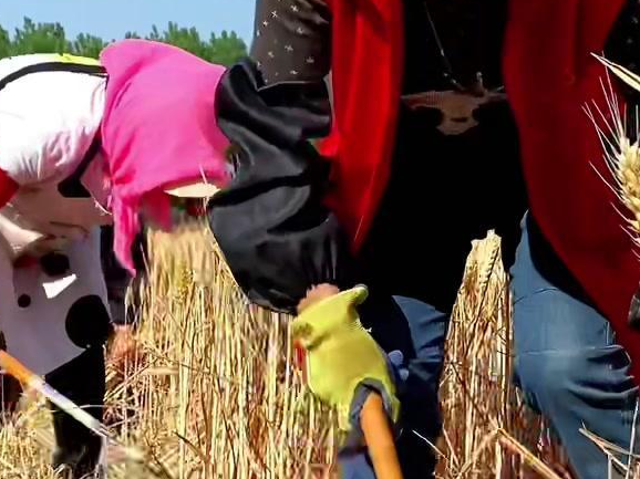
1. Checking: how far is the red vest at (535, 54) from the black long-sleeve shirt at (439, 133) (feet)? Leave out the unit.
0.6
2. How far does the camera sit from the blue jeans (feet)? Leave out the unit.
9.7
3. distance from camera to the black long-sleeve shirt (feet)? Leave out the unit.
9.8
